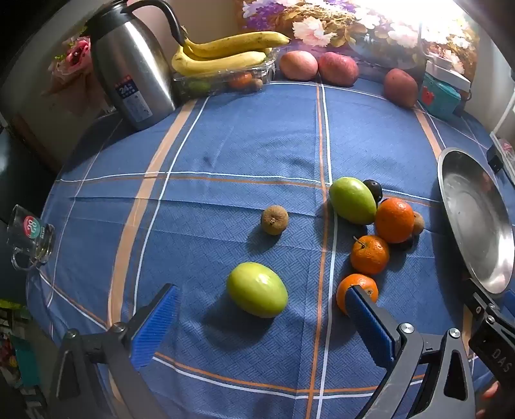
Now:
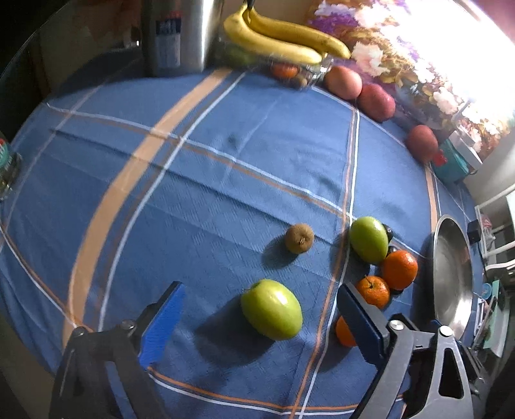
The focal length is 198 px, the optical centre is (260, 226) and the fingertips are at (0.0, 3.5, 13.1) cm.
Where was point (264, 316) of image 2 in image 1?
[242, 294]
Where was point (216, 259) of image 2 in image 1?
[208, 257]
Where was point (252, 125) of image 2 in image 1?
[221, 139]
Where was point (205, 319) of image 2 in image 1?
[207, 310]
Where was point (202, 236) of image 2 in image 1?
[195, 241]
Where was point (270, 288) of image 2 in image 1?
[245, 268]
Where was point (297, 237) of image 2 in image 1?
[268, 219]
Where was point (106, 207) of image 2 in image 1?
[125, 242]
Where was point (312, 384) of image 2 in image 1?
[326, 364]
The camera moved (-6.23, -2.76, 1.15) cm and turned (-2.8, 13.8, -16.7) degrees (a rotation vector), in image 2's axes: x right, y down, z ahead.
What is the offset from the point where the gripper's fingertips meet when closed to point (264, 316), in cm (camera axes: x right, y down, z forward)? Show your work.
In image 1: (242, 294)
Lens distortion: small
Without the rotation = (242, 294) rotated by (2.8, -13.8, 16.7) degrees = (174, 272)
Disparity in x = 174 - 264 = -90 px
Pixels from centre = 174 - 260 = -86 px
Depth = (focal length * move right - pixels from centre * move ahead) / disparity = (198 * (-6.23) - (-86) * 1.15) / (-90) = (-1233.54 - (-98.9)) / (-90) = -1134.64 / (-90) = 12.6 cm
Right of the camera: about 0.3 cm
Down from the camera: about 6.2 cm
Offset = (right, down, depth) - fingertips = (0.3, 6.2, 12.6) - (0.0, 3.5, 13.1) = (0.3, 2.7, -0.5) cm
If I closed now, would that point be between the fingertips? no
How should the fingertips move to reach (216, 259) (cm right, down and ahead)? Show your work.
In image 1: (208, 257)
Lens distortion: small
Without the rotation = (208, 257) rotated by (2.8, -13.8, 16.7) degrees = (147, 225)
Disparity in x = 147 - 216 = -69 px
Pixels from centre = 147 - 260 = -113 px
Depth = (focal length * move right - pixels from centre * move ahead) / disparity = (198 * (-6.23) - (-113) * 1.15) / (-69) = (-1233.54 - (-129.95)) / (-69) = -1103.59 / (-69) = 16.0 cm
Right of the camera: about -3.7 cm
Down from the camera: about 2.7 cm
Offset = (right, down, depth) - fingertips = (-3.7, 2.7, 16.0) - (0.0, 3.5, 13.1) = (-3.7, -0.8, 2.9) cm
If I closed now, would that point be between the fingertips? no
